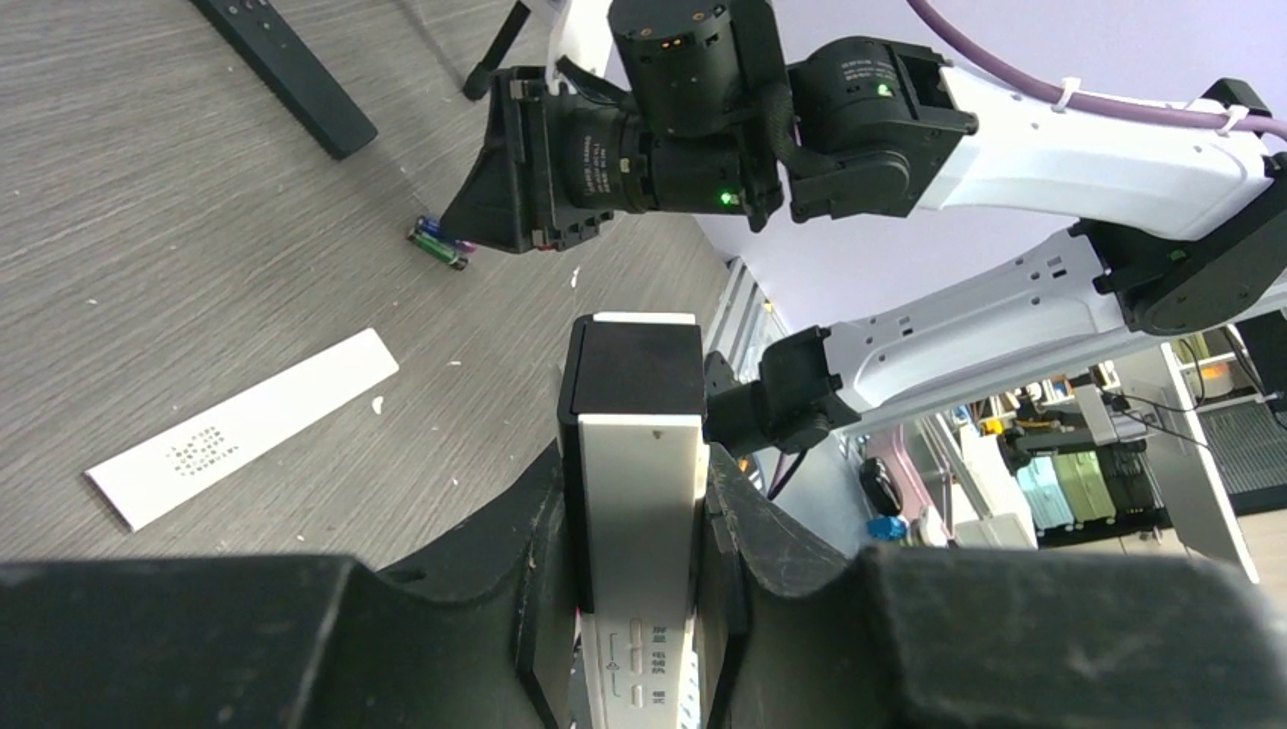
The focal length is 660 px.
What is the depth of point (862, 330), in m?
0.522
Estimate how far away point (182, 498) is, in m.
0.267
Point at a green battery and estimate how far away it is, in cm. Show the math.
Position in the image: (427, 242)
Endpoints: (413, 234), (466, 266)
Size in the image = sqrt((466 - 413)^2 + (266 - 234)^2) = 62 px
True size ≈ 3.9 cm
Distance = focal length * true size / size in the image = 660 * 3.9 / 62 = 41.5 cm
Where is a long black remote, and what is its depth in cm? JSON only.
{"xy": [287, 52], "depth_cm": 38.0}
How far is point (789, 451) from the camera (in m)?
0.569
